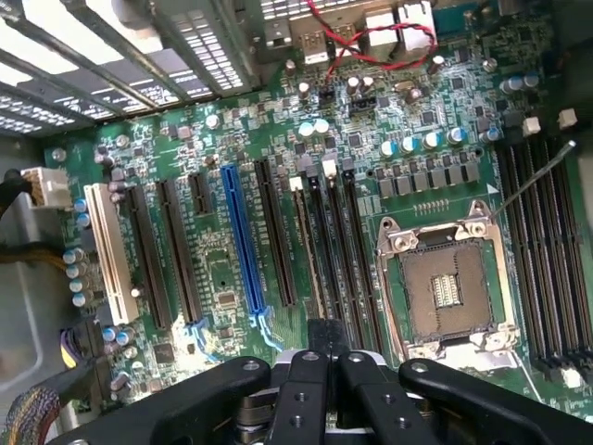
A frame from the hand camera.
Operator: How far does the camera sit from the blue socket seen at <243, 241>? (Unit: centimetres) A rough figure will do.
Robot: About 22cm from the camera.
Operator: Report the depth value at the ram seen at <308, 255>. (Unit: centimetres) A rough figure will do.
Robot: Somewhere near 22cm.
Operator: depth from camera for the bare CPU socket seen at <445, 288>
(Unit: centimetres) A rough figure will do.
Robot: Looks like 22cm.
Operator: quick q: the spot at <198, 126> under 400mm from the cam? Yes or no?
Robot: yes
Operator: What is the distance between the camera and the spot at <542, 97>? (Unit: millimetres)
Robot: Estimated at 215mm.
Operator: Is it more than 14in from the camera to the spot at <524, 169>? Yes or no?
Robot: no
